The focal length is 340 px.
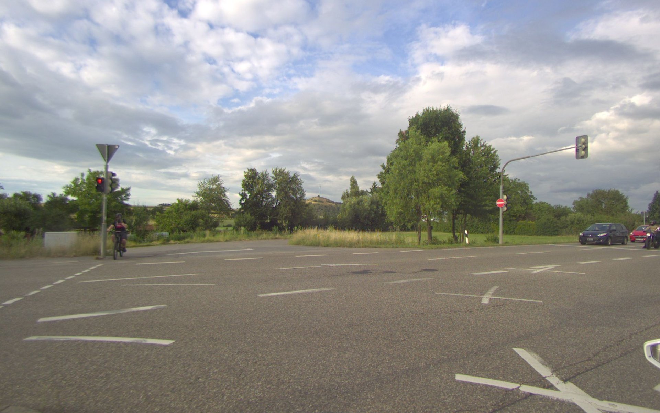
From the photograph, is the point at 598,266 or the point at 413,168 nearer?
the point at 598,266

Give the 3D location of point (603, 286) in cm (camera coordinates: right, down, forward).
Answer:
(606, 166, 757)

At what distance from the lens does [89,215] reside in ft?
178

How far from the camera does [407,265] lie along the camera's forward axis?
35.4 ft

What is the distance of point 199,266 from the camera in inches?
411

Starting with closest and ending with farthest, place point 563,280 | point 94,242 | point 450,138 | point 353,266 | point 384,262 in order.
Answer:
point 563,280, point 353,266, point 384,262, point 94,242, point 450,138

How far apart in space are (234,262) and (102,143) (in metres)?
7.28

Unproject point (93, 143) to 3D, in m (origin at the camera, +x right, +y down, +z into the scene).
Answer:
(-9.37, -2.48, 13.25)

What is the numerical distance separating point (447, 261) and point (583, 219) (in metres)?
78.8

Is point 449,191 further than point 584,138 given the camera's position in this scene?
Yes

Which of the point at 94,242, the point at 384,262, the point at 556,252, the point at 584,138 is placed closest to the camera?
the point at 384,262

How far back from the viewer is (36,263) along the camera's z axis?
11.1m

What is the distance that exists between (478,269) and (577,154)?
1608 cm

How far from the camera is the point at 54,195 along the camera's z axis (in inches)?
2077

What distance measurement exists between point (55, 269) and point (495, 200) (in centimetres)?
2479

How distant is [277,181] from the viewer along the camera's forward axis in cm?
7408

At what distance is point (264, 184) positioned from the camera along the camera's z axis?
75.6 metres

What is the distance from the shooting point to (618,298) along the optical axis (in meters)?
6.43

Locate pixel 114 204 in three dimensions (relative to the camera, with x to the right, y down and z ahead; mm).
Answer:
(-34765, -708, 54116)

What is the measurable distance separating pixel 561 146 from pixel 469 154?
8624mm

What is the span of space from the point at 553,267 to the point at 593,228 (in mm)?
18542

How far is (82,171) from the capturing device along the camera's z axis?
173ft

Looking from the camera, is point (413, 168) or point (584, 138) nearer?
point (584, 138)
